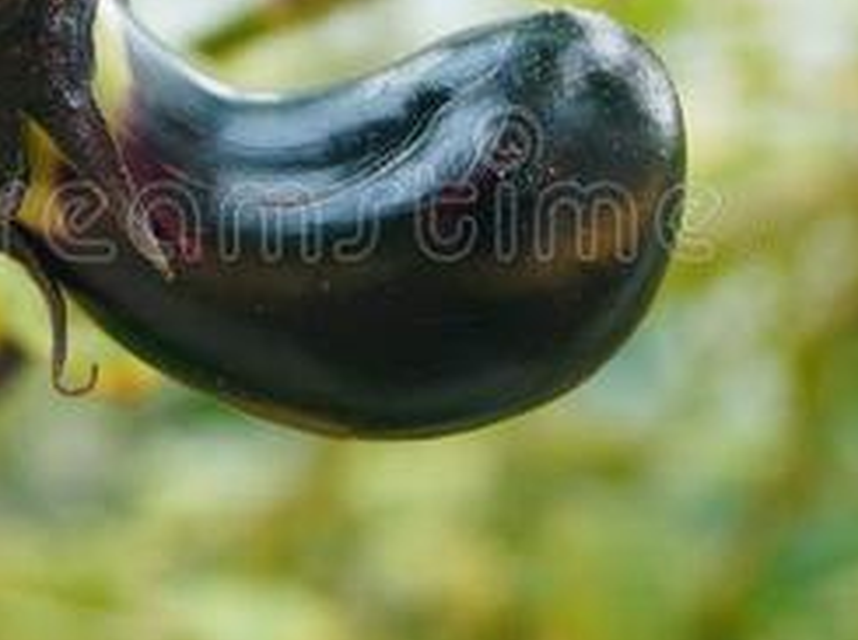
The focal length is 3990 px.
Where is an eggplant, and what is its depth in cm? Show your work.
Location: (383, 225)
Edges: (40, 253), (677, 197)
Span in the image = √((677 − 40)² + (253 − 197)²) = 639 px
Actual span ≈ 9.8 cm
Depth = focal length × actual span / span in the image = 3990 × 9.8 / 639 = 61.2 cm
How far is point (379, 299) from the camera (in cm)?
61.1
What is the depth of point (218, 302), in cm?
61.8
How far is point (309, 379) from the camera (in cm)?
61.5
